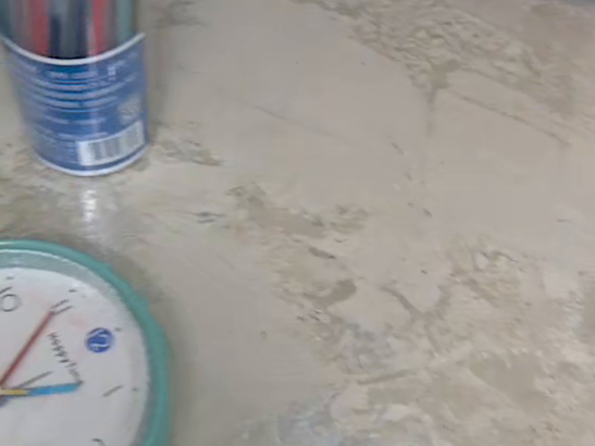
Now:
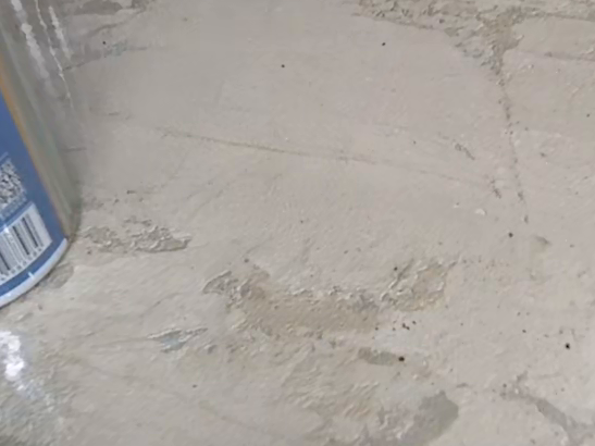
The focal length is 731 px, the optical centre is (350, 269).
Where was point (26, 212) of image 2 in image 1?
[136, 124]
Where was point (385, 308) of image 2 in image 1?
[329, 228]
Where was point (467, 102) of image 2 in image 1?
[407, 118]
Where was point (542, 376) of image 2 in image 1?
[406, 284]
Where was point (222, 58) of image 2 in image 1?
[259, 47]
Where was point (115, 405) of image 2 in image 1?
[171, 245]
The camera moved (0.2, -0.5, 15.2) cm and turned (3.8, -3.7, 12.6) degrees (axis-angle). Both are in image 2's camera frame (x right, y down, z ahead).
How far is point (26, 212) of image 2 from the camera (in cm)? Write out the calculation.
Same point in image 1: (136, 124)
Lens distortion: small, but non-square pixels can throw off triangulation
Depth by eye ≈ 20.3 cm
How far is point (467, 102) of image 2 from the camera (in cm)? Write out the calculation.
Same point in image 1: (407, 118)
Lens distortion: small, but non-square pixels can throw off triangulation
Depth by eye ≈ 25.3 cm
